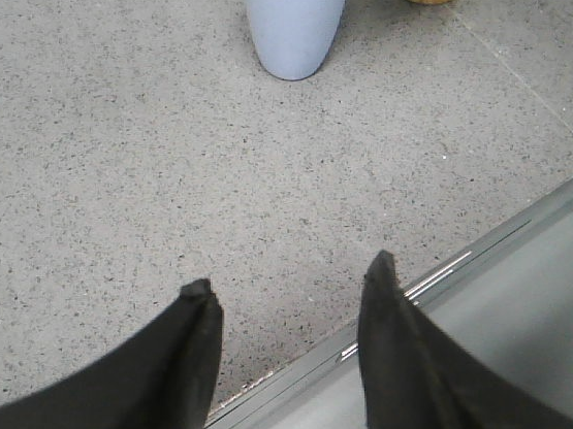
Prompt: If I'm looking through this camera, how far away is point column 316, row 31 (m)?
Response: Depth: 0.355 m.

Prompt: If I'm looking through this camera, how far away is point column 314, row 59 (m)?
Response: Depth: 0.394 m.

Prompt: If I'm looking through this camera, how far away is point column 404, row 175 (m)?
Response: Depth: 0.383 m.

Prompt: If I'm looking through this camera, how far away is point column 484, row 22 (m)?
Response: Depth: 0.455 m.

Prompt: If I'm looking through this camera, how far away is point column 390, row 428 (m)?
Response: Depth: 0.098 m.

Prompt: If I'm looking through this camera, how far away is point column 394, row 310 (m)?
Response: Depth: 0.105 m.

